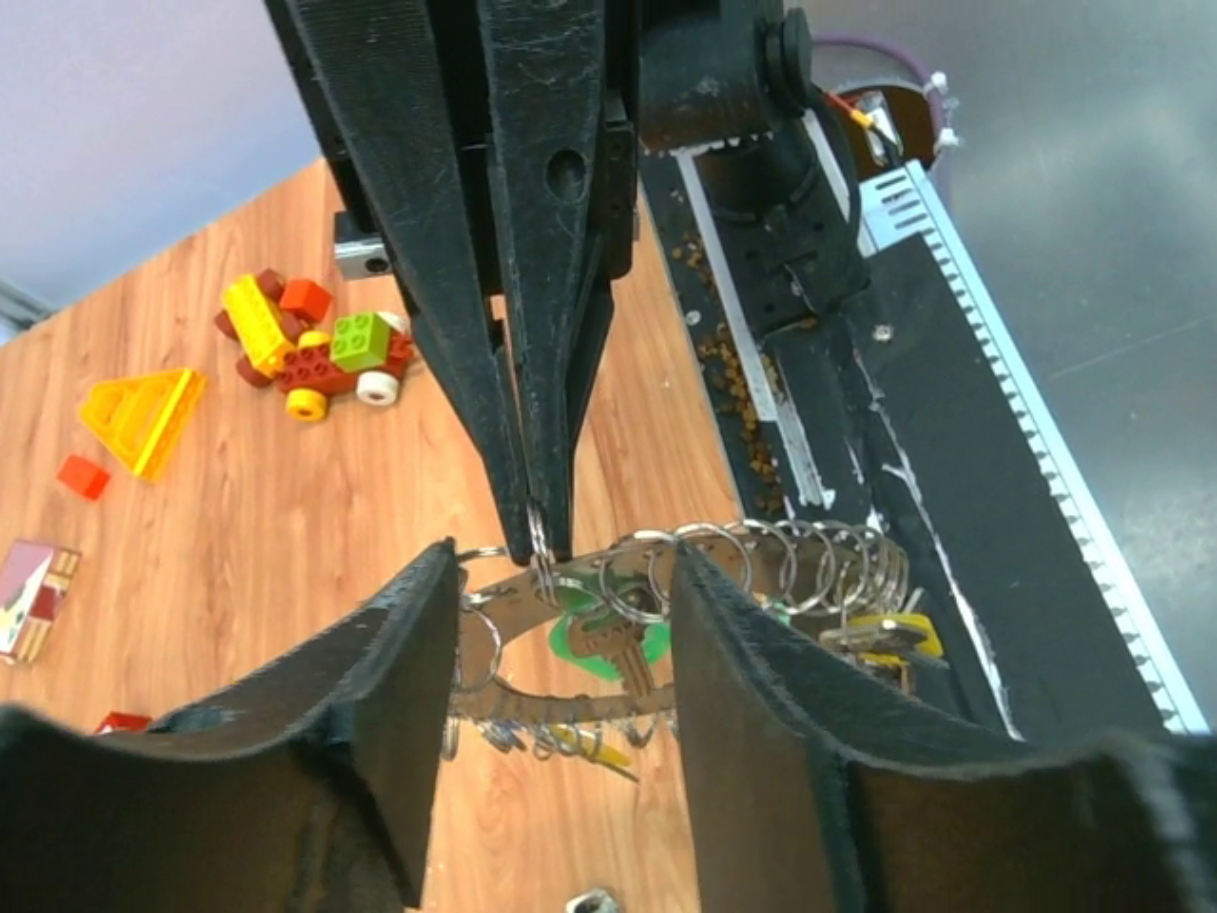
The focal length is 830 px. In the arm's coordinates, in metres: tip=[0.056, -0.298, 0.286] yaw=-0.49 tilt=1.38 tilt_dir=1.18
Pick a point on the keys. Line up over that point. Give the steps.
Keys: pixel (558, 712)
Going straight down, the gripper lands at: (636, 608)
Gap right in the image ≈ -0.020 m
Gap up in the image ≈ -0.021 m
Image right, in the arm's axes = (cos(yaw), sin(yaw)) = (cos(-0.49), sin(-0.49)) = (0.882, -0.471)
Image up, in the arm's axes = (-sin(yaw), cos(yaw)) = (0.471, 0.882)
Move = gap right * image right + gap up * image up = -0.020 * (0.882, -0.471) + (-0.021) * (0.471, 0.882) = (-0.028, -0.009) m
Target = tip + move = (0.056, -0.298) + (-0.028, -0.009) = (0.028, -0.307) m
Distance to move = sqrt((-0.028)^2 + (-0.009)^2) = 0.029 m
Lined up before moving (within 0.02 m)? 0.029 >= 0.02, so no
